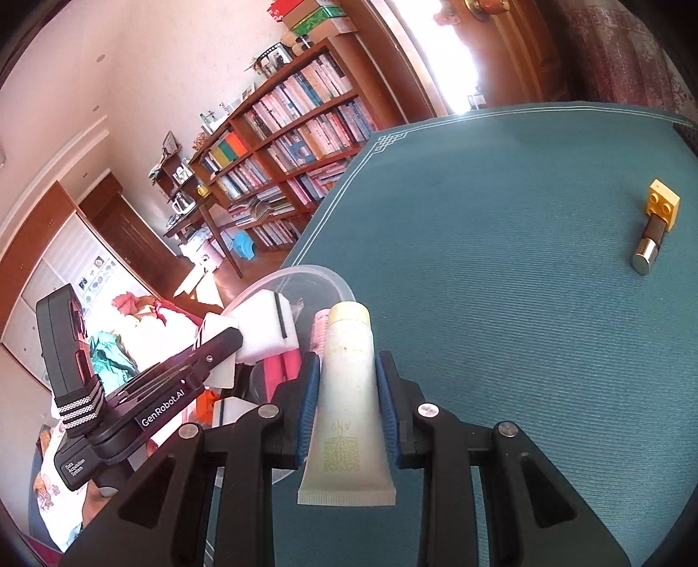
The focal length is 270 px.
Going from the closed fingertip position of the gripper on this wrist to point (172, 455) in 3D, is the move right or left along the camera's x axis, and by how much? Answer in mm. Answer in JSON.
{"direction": "left", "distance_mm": 48}

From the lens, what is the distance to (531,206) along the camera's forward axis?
20.2 centimetres

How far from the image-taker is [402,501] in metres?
0.121

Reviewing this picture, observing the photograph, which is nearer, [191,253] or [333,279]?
[333,279]

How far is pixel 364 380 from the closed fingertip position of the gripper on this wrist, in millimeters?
27

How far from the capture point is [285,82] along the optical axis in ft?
3.214

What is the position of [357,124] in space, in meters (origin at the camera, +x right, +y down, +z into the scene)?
(0.070, -0.758, 1.050)

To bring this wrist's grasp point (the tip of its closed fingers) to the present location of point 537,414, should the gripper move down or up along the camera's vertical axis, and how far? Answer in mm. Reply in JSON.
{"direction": "down", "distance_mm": 35}

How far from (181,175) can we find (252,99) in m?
1.466

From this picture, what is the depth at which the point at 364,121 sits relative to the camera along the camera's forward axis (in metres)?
1.020

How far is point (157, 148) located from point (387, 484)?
3.286 meters

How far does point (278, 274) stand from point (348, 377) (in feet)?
0.692

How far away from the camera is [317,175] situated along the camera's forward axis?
4.643 ft

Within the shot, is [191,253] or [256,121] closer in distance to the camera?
[256,121]

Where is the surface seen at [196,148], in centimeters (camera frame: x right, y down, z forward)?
(-111.3, -108.6, 160.2)

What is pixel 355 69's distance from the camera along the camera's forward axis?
2.584ft

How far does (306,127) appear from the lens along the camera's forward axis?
1167mm

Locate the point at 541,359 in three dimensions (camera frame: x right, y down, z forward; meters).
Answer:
(0.125, 0.043, 0.130)

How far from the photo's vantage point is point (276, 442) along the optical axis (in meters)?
0.068

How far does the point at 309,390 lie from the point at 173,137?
109.97 inches

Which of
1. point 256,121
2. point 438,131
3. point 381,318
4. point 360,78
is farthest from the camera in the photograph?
point 256,121

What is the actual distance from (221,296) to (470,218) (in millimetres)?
2387

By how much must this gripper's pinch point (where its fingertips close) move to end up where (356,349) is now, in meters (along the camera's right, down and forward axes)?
(0.005, -0.011, -0.014)

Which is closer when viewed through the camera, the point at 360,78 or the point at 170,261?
the point at 360,78

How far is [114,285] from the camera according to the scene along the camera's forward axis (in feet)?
8.481

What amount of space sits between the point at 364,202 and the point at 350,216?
0.104ft

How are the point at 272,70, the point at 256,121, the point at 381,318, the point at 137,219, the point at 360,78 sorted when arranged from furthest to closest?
the point at 137,219
the point at 256,121
the point at 272,70
the point at 360,78
the point at 381,318
